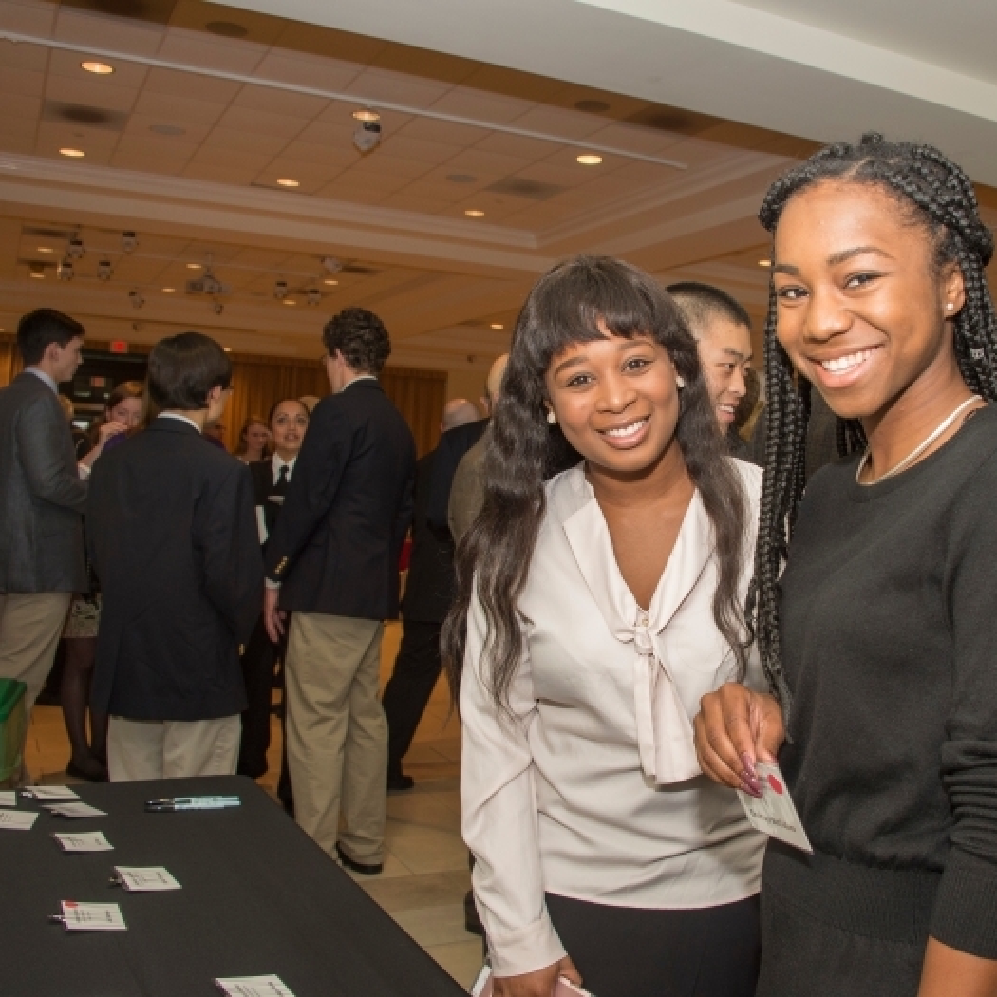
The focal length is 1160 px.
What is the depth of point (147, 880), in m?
1.697
